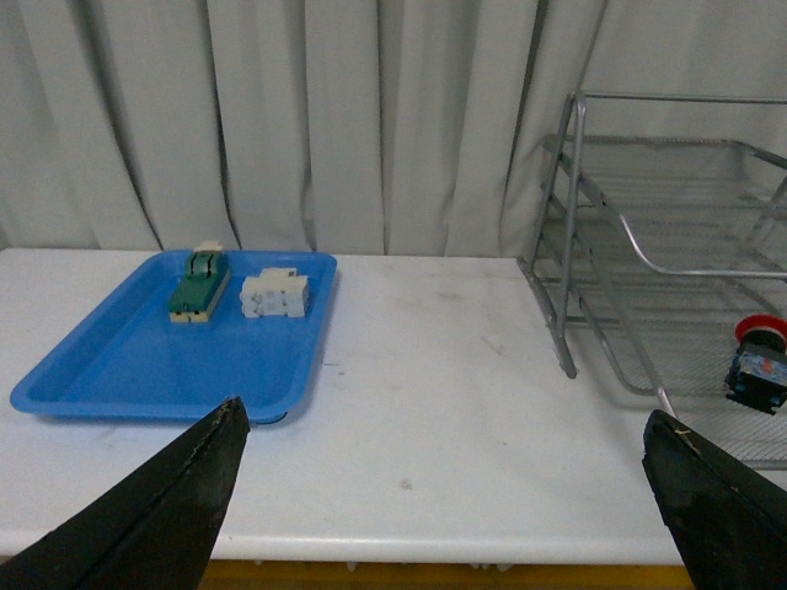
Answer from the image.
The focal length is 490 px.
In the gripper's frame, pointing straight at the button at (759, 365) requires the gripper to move down.
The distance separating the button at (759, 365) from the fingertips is 13.9 in.
